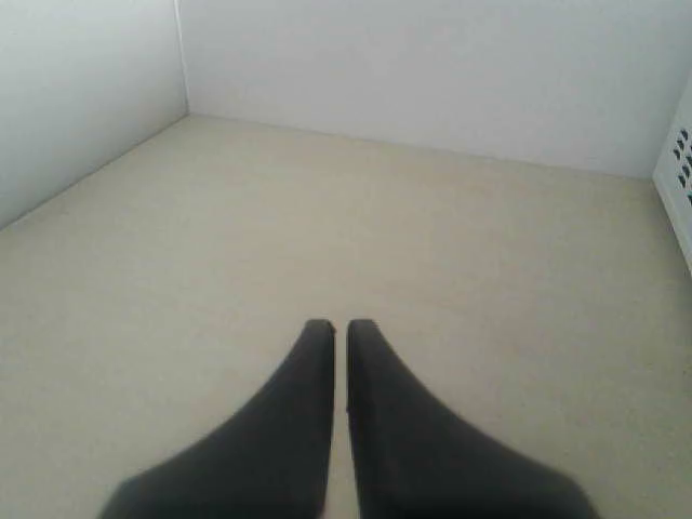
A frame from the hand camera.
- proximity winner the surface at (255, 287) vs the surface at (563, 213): the surface at (255, 287)
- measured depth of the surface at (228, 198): 54.4 centimeters
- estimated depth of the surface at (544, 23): 54.2 centimeters
